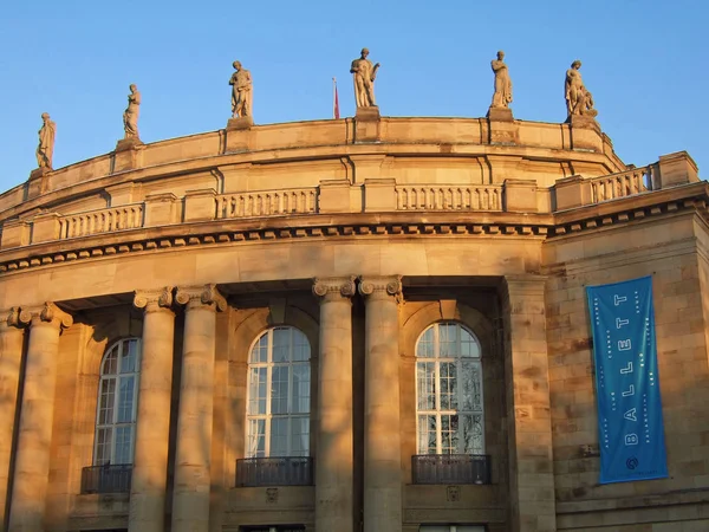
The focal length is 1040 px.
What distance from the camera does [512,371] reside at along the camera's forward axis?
28.0 metres

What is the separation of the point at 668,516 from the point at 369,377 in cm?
835

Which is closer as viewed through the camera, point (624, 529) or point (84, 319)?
point (624, 529)

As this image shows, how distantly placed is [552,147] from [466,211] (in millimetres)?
7399

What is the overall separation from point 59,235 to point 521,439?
15670 mm

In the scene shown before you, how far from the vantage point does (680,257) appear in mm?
27156

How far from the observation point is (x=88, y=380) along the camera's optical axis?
3238 cm

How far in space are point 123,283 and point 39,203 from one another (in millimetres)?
9677

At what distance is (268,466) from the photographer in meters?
29.7

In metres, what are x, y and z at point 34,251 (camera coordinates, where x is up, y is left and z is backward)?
(0.45, 9.67, -31.56)

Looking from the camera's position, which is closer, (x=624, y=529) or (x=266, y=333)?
(x=624, y=529)

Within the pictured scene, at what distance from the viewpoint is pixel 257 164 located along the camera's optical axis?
114 feet

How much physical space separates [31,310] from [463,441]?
13.6m

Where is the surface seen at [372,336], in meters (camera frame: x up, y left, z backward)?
(-1.92, -0.50, -28.55)

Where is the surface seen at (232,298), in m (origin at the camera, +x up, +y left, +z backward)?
(-0.97, 3.66, -31.23)

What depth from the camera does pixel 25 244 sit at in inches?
1308

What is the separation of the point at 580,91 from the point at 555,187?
781 centimetres

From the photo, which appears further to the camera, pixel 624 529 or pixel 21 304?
pixel 21 304

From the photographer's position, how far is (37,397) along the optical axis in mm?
31031

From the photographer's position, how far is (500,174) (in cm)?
3400

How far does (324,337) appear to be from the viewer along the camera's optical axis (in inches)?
1133
